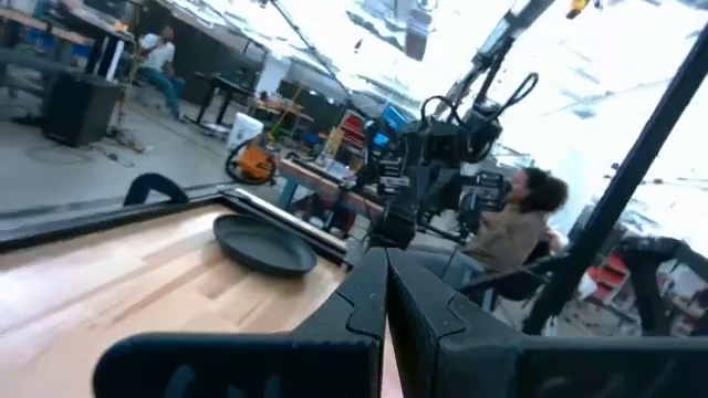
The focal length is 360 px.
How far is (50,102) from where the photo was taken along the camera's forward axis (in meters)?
2.586

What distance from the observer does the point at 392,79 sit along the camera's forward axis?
4736 millimetres

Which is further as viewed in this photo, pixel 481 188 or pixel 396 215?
pixel 396 215

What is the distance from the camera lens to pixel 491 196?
50.8 centimetres

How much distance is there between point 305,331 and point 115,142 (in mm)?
3795

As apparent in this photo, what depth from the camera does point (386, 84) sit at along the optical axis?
15.568ft

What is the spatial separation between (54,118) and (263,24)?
2.849 m

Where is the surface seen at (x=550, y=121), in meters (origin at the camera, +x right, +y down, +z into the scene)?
(2.426, -1.009, 4.450)

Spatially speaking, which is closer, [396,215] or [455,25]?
[396,215]

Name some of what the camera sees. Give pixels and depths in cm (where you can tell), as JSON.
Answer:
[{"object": "black plate", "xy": [263, 243], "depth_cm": 68.3}, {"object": "person", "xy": [518, 226]}]

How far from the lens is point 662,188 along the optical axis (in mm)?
3807

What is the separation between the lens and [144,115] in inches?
170.43

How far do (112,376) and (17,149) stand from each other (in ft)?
10.264

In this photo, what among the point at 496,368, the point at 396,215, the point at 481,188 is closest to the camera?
the point at 496,368

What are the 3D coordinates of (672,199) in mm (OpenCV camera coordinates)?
(3344, -23, 3751)

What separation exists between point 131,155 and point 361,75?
290.3cm

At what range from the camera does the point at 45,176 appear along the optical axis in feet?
6.999

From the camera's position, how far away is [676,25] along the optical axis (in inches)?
117.06
